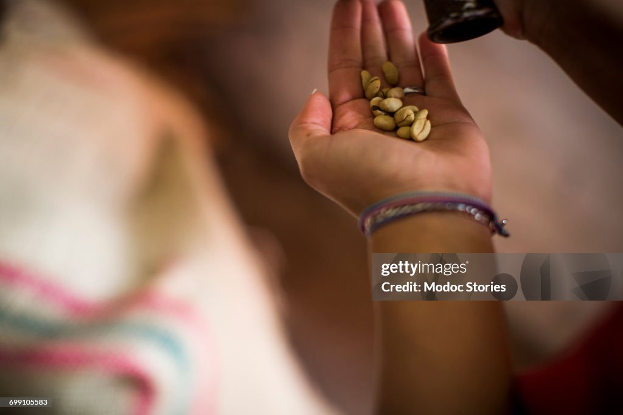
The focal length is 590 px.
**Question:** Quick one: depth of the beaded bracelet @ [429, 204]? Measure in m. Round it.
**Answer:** About 0.26 meters from the camera.

